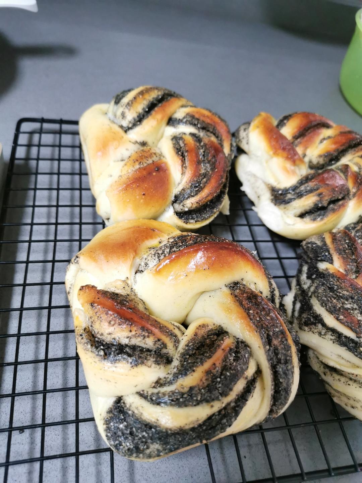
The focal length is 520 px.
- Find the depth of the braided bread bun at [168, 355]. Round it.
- 22 centimetres
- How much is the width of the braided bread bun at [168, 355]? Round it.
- 11 centimetres
